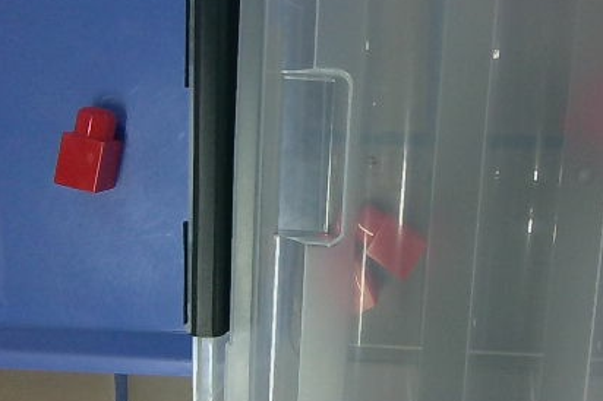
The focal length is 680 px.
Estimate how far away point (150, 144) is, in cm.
50.9
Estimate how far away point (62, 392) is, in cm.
54.8
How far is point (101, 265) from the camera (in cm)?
52.7
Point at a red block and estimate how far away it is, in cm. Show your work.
Location: (90, 150)
Endpoints: (83, 189), (99, 108)
Apparent size = sqrt((99 - 83)^2 + (189 - 108)^2) = 83 px
Real size ≈ 6.0 cm
Depth = focal length * real size / apparent size = 680 * 6.0 / 83 = 49.2 cm
